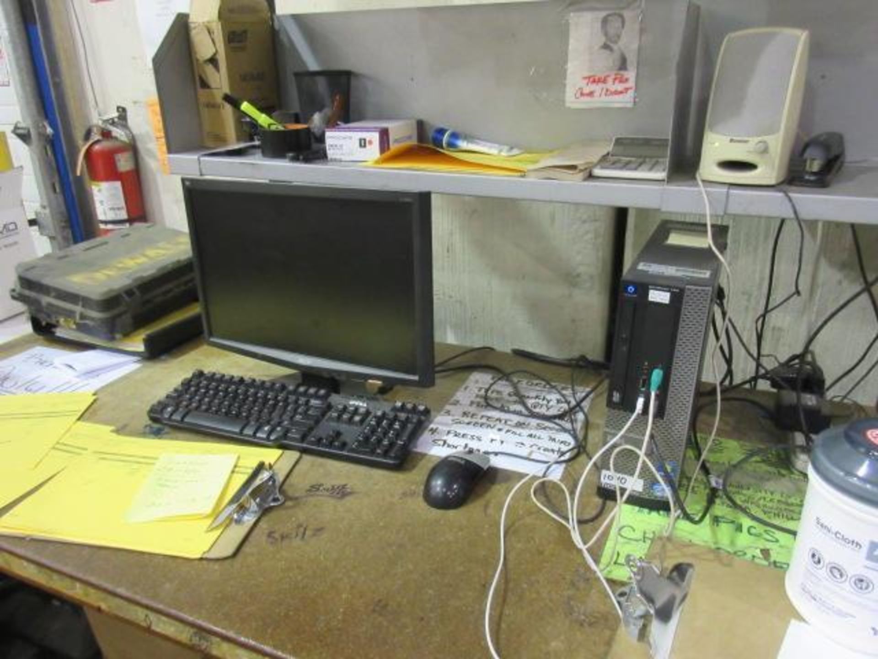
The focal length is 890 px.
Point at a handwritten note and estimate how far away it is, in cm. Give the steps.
Position in the image: (724, 518)
Endpoints: (604, 550), (802, 490)
Apparent size = sqrt((802 - 604)^2 + (550 - 490)^2) = 207 px
Real size: about 27.2 cm
Distance from the camera = focal length * real size / apparent size = 890 * 27.2 / 207 = 116.9 cm
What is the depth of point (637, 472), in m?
1.154
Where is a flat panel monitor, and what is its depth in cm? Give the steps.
Position in the image: (316, 277)
Endpoints: (190, 228), (432, 322)
Apparent size = sqrt((432 - 190)^2 + (322 - 228)^2) = 260 px
Real size: about 40.4 cm
Distance from the camera = focal length * real size / apparent size = 890 * 40.4 / 260 = 138.3 cm
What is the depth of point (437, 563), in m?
1.105
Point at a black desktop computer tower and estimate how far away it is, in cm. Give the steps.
Position in the image: (664, 344)
Endpoints: (632, 503), (682, 223)
Apparent size = sqrt((682 - 632)^2 + (503 - 223)^2) = 284 px
Real size: about 36.0 cm
Distance from the camera = focal length * real size / apparent size = 890 * 36.0 / 284 = 112.8 cm
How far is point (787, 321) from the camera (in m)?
1.489
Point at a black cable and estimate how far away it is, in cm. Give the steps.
Position in the image: (770, 286)
Endpoints: (752, 385), (791, 197)
Apparent size = sqrt((791 - 752)^2 + (385 - 197)^2) = 192 px
Real size: about 32.5 cm
Distance from the camera = focal length * real size / apparent size = 890 * 32.5 / 192 = 150.7 cm
